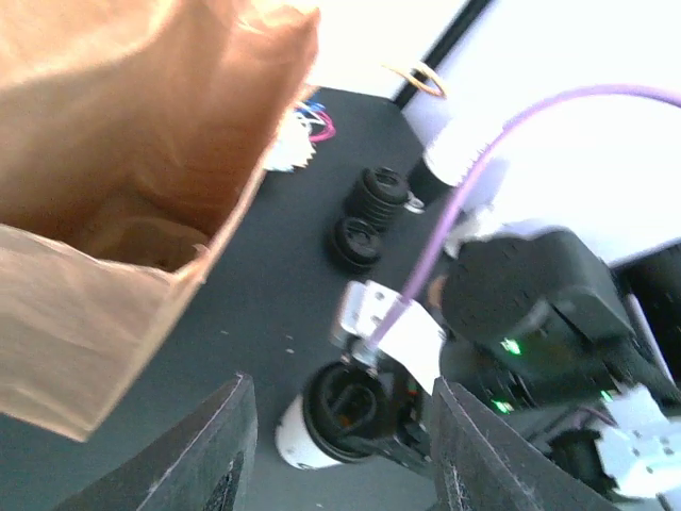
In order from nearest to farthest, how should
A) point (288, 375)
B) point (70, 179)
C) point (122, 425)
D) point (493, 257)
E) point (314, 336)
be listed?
point (493, 257) < point (70, 179) < point (122, 425) < point (288, 375) < point (314, 336)

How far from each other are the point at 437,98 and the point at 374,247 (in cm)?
48.3

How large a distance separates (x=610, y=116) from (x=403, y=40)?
40.6 centimetres

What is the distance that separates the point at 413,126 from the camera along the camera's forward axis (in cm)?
96.1

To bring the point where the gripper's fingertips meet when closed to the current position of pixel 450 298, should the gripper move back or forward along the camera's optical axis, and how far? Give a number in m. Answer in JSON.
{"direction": "forward", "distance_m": 0.120}

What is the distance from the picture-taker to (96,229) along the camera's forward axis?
0.421 m

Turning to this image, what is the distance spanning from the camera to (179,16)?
297mm

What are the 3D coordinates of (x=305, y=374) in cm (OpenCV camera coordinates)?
(-4.2, 13.4, 48.5)

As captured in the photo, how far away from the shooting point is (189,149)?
15.50 inches

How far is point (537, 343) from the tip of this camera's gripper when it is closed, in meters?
0.129

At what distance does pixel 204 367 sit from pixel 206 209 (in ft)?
0.549

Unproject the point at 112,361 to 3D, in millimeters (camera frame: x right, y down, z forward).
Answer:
(-113, 51, 204)

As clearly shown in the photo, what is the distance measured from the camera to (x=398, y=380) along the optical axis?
289 mm

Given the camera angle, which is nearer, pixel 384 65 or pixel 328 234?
pixel 328 234

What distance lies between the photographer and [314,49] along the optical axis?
293 mm

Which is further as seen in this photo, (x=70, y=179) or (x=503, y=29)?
(x=503, y=29)

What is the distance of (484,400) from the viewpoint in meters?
0.254

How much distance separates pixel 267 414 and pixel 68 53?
1.164ft

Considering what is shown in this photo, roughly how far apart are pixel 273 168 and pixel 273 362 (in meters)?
0.268

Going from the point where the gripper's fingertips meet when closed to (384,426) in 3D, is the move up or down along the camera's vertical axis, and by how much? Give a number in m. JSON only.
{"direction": "down", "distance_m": 0.081}

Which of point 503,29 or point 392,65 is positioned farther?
point 392,65

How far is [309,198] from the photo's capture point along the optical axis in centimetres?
64.3

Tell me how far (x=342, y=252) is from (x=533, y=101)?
484 millimetres

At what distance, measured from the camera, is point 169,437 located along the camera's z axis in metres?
0.065

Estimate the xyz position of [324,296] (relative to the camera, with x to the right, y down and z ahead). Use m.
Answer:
(-0.024, 0.051, 0.559)

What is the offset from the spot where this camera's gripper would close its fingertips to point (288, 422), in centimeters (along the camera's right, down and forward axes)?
(-5.0, 11.9, 29.1)

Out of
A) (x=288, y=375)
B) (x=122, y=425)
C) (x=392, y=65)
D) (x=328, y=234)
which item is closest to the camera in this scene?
(x=122, y=425)
